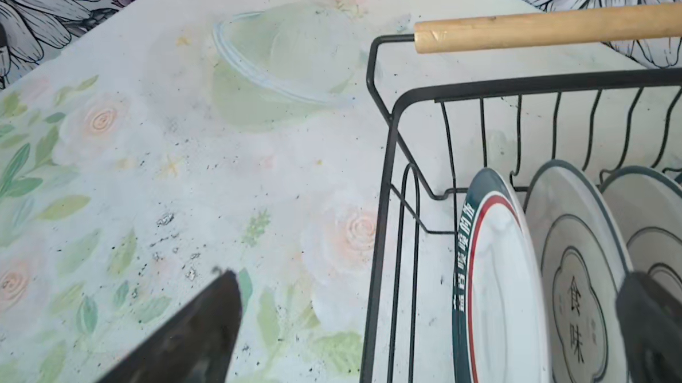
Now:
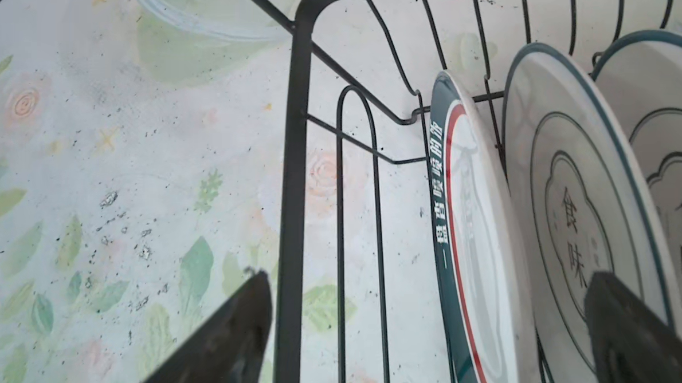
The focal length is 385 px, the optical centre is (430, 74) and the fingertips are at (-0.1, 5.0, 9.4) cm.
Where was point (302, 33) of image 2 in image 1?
[394, 123]
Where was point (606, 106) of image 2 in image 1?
[611, 216]
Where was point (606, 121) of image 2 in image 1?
[611, 227]
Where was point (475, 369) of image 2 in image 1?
out of view
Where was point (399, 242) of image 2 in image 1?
[421, 304]
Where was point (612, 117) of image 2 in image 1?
[615, 225]
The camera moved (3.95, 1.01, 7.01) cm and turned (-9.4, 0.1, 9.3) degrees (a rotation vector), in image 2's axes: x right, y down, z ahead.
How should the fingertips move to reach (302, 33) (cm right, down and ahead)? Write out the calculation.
In image 1: (394, 123)
Lens distortion: small
Without the rotation = (394, 123) rotated by (9.4, -0.1, -9.3) degrees = (397, 65)
Disparity in x = 397 - 302 = 95 px
Pixels from centre = 397 - 430 = -33 px
Depth = (focal length * move right - pixels from centre * move ahead) / disparity = (385 * 3.95 - (-33) * 7.01) / 95 = (1520.75 - (-231.33)) / 95 = 1752.08 / 95 = 18.4 cm
Right of the camera = (x - centre x) * depth / focal length = (302 - 430) * 18.4 / 385 = -6.1 cm
Down from the camera = (y - centre y) * depth / focal length = (33 - 74) * 18.4 / 385 = -2.0 cm
From the fingertips = (right, down, depth) - fingertips = (-6.1, -2.0, 18.4) - (-0.1, 5.0, 9.4) = (-6.0, -7.0, 9.0) cm
Is that point where the fingertips would close? no
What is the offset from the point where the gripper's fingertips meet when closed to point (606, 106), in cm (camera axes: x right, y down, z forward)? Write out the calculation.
In image 1: (611, 216)
Lens distortion: small, but non-square pixels can throw off triangulation
Depth by eye: about 12.4 cm
Right of the camera = (x - centre x) * depth / focal length = (606 - 430) * 12.4 / 385 = 5.7 cm
Down from the camera = (y - centre y) * depth / focal length = (106 - 74) * 12.4 / 385 = 1.0 cm
From the fingertips = (right, down, depth) - fingertips = (5.7, 1.0, 12.4) - (-0.1, 5.0, 9.4) = (5.8, -4.0, 3.0) cm
Is that point where the fingertips would close? no
